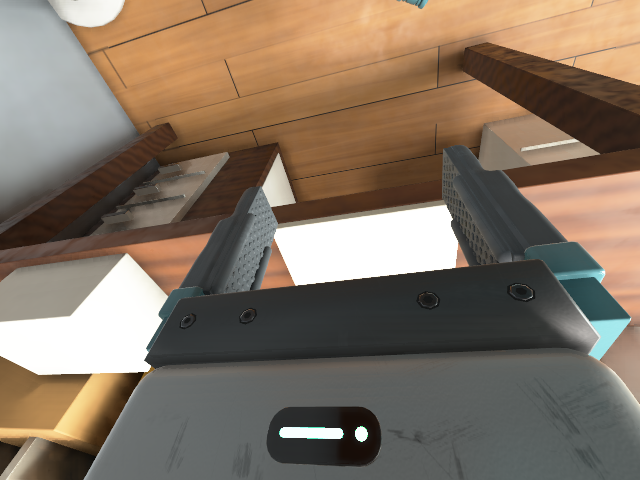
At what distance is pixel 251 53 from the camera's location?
82.9cm

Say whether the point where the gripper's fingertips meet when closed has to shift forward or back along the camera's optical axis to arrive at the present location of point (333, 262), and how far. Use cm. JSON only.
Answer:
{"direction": "forward", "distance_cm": 14.7}

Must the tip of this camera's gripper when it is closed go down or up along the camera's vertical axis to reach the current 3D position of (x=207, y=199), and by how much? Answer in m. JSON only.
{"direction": "up", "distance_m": 0.087}

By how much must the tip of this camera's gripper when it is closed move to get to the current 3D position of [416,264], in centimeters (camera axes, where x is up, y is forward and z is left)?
(-5.3, 13.9, -8.6)

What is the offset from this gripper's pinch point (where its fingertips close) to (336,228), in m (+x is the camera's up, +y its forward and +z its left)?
(-0.016, 0.115, 0.000)

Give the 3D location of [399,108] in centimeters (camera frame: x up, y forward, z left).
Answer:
(43.3, 89.7, -26.2)

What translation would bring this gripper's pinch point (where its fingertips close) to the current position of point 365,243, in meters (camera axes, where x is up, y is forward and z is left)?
(-0.031, 0.125, -0.029)

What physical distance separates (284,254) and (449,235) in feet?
0.548

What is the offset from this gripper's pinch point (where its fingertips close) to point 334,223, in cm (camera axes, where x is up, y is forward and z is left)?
(-1.1, 11.2, 0.3)

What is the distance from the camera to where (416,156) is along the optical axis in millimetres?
998

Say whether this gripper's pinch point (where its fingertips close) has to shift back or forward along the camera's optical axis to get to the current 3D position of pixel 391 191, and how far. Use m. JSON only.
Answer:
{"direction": "forward", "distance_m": 0.125}

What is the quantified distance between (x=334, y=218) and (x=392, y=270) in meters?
0.092

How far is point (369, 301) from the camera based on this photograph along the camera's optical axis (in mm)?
63

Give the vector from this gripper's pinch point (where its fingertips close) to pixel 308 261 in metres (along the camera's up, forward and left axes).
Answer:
(-0.051, 0.149, 0.029)

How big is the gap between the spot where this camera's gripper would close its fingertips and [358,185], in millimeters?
973

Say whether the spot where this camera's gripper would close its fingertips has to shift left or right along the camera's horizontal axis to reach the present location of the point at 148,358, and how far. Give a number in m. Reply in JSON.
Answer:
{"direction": "left", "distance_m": 0.059}

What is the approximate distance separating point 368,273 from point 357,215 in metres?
0.078

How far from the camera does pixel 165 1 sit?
2.507 feet

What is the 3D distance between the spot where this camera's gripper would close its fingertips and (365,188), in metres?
0.982

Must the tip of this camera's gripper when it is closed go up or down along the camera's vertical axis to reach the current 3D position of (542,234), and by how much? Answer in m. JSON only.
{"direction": "down", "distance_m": 0.026}
